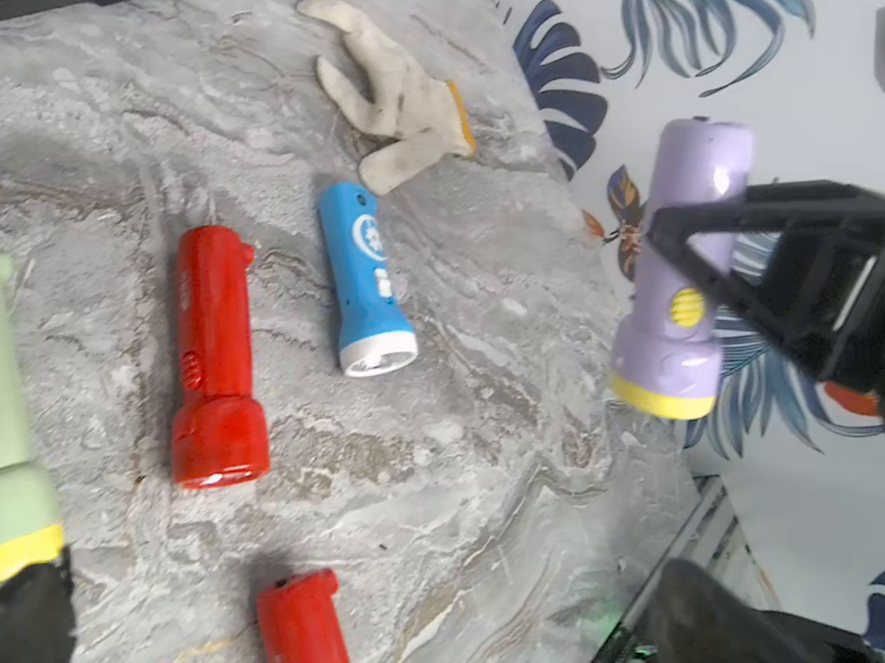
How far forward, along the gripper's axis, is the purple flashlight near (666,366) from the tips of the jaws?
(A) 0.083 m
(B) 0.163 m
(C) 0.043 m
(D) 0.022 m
B
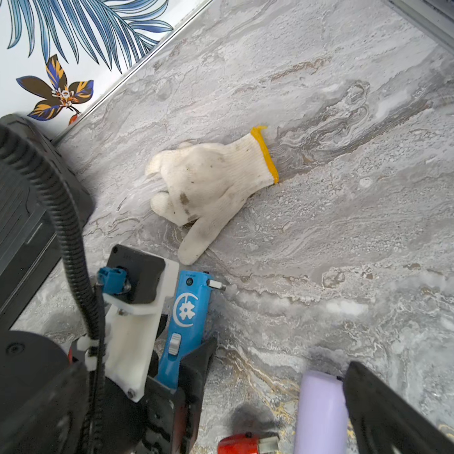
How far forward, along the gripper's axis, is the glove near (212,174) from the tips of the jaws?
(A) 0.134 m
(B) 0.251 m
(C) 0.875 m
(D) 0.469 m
B
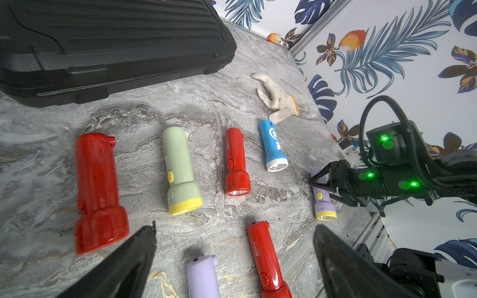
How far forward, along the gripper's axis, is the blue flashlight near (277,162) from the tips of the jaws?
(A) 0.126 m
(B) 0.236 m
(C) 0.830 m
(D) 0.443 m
B
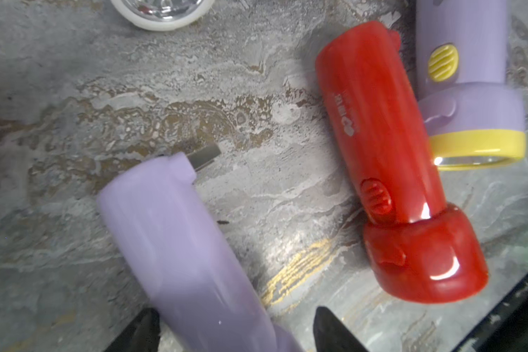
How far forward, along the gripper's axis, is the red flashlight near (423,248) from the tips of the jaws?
0.018 m
